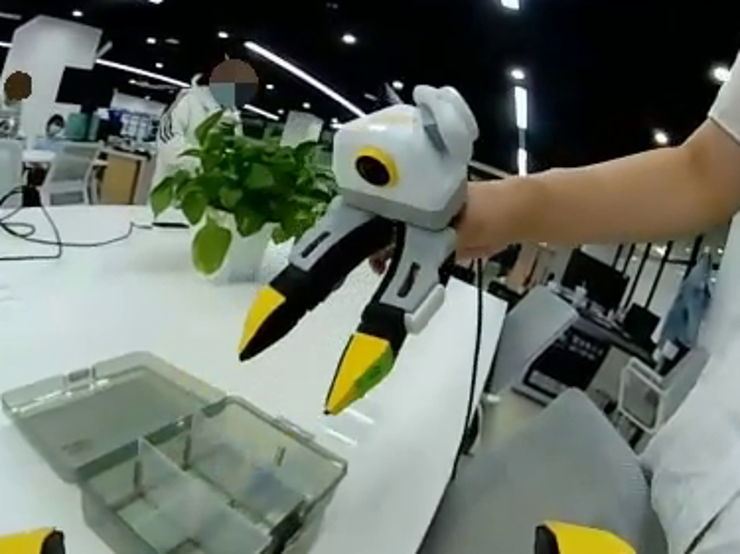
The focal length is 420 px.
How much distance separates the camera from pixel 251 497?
10.72 inches

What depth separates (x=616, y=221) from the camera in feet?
1.017

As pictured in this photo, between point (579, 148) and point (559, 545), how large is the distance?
6.050m

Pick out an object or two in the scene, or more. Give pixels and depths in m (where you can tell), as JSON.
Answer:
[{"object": "open clear plastic box", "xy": [208, 507]}, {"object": "potted plant", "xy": [247, 206], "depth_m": 0.718}]

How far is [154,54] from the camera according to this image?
16.146 ft

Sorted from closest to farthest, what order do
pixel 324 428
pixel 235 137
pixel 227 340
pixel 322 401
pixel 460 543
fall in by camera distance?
1. pixel 460 543
2. pixel 324 428
3. pixel 322 401
4. pixel 227 340
5. pixel 235 137

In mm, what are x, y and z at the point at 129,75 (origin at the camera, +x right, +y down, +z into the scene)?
(-3249, -3121, 4808)

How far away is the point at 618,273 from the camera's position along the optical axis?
3115mm

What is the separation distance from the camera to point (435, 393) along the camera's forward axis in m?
0.591

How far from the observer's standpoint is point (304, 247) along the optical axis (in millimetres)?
278

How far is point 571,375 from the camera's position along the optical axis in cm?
273.3

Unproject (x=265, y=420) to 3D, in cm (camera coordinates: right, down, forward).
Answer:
(-8.3, 11.5, 31.2)

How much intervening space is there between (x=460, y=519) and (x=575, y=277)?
3372 mm

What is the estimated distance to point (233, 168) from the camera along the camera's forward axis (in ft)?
2.345

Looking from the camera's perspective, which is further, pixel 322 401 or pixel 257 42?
pixel 257 42

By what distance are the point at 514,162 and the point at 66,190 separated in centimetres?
551.4

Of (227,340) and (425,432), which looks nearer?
(425,432)

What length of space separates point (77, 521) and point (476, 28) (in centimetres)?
454.6
